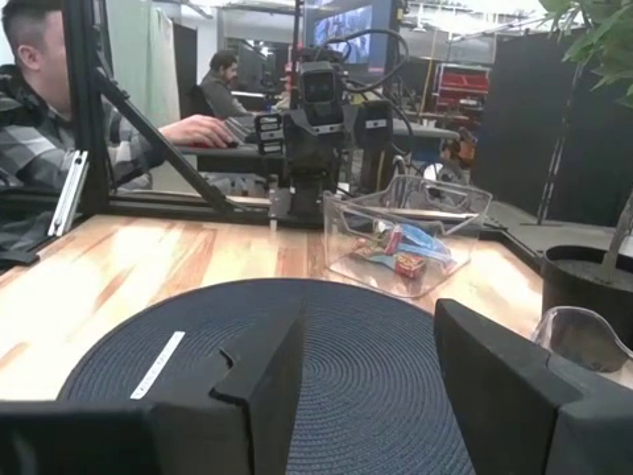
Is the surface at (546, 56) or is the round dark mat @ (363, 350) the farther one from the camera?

surface at (546, 56)

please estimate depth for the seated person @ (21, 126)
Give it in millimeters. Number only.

863

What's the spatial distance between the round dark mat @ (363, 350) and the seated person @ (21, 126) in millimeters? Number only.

839

